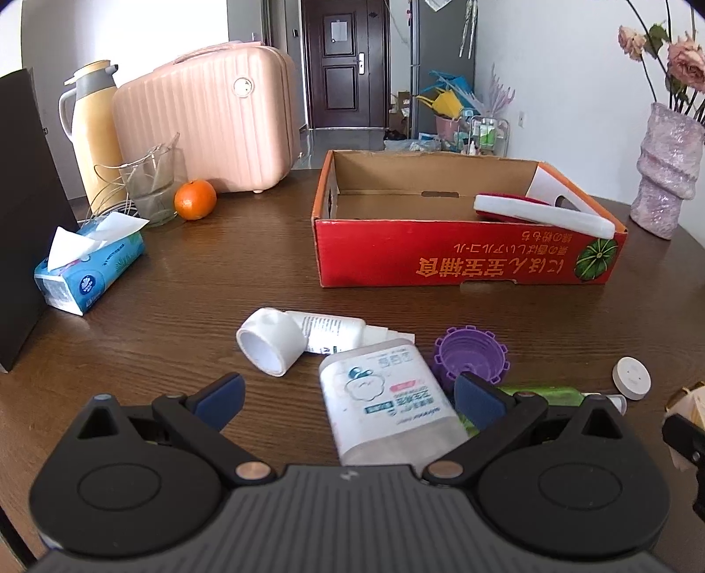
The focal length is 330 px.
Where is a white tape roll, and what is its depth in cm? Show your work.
Position in the image: (270, 339)
Endpoints: (247, 318), (295, 361)
Size in the image = sqrt((295 - 247)^2 + (361 - 318)^2) = 64 px
Actual size ≈ 4.3 cm
Distance from the camera = focal length * actual size / size in the image = 330 * 4.3 / 64 = 22.2 cm
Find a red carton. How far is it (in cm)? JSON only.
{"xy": [436, 241], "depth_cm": 26.8}
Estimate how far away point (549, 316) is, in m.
0.266
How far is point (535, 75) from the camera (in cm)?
120.8
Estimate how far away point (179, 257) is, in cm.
36.2
